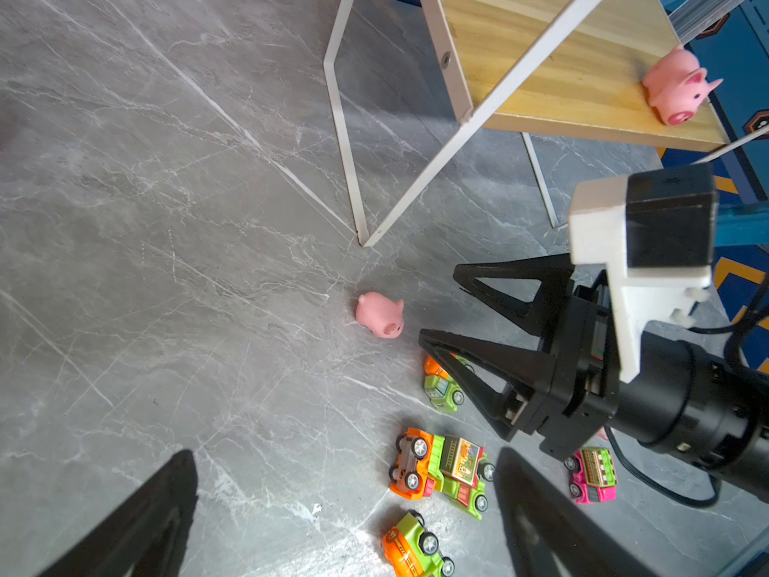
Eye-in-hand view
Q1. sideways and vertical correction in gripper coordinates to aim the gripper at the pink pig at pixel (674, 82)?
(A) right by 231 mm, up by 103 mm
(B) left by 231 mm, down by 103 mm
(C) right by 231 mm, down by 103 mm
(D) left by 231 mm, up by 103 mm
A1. A

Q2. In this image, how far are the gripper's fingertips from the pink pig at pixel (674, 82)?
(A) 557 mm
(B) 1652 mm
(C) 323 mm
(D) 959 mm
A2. C

